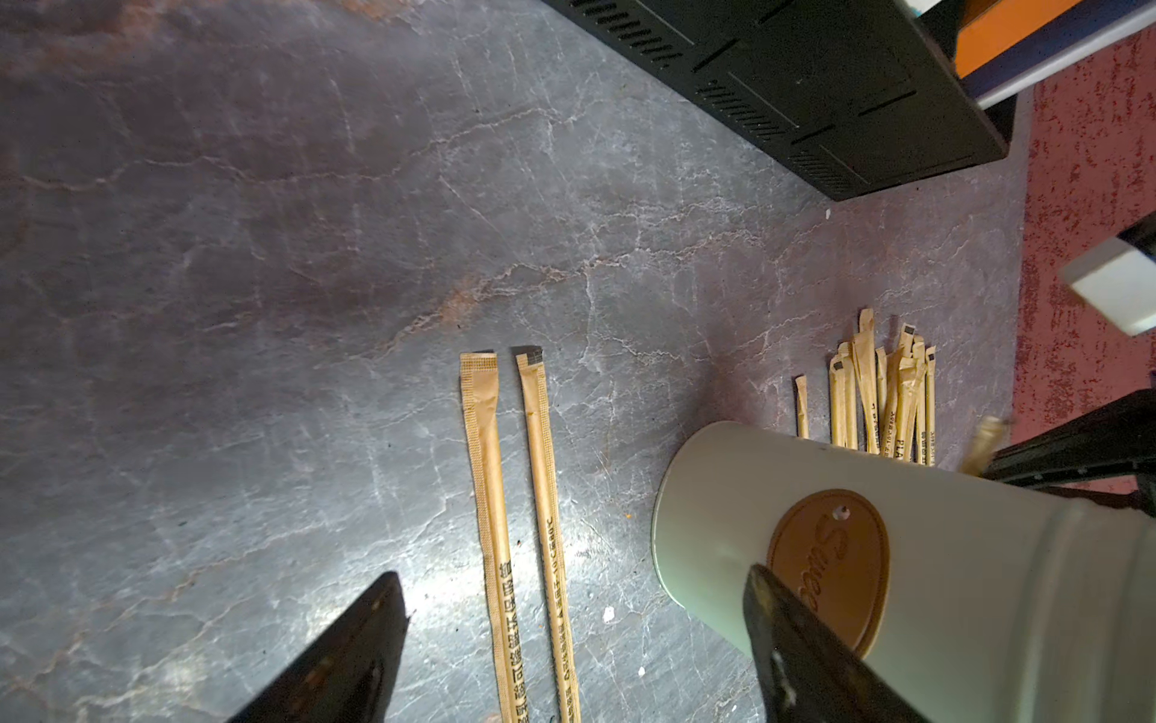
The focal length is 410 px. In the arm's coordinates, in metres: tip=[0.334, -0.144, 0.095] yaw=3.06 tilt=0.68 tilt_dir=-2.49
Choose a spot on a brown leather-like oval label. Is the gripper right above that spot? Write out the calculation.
Brown leather-like oval label: at (828, 555)
Where the gripper would land: (470, 485)
Gap right in the image ≈ 0.105 m
Gap up in the image ≈ -0.019 m
Image right, in the arm's axes = (cos(yaw), sin(yaw)) = (cos(3.06), sin(3.06)) = (-0.997, 0.082)
Image up, in the arm's axes = (-sin(yaw), cos(yaw)) = (-0.082, -0.997)
Move = gap right * image right + gap up * image up = 0.105 * (-0.997, 0.082) + (-0.019) * (-0.082, -0.997) = (-0.103, 0.028) m
New position = tip + move = (0.334, -0.144) + (-0.103, 0.028) = (0.231, -0.116) m
Distance to move = sqrt((-0.103)^2 + 0.028^2) = 0.107 m
Lined up (within 0.02 m)? 0.107 >= 0.02, so no
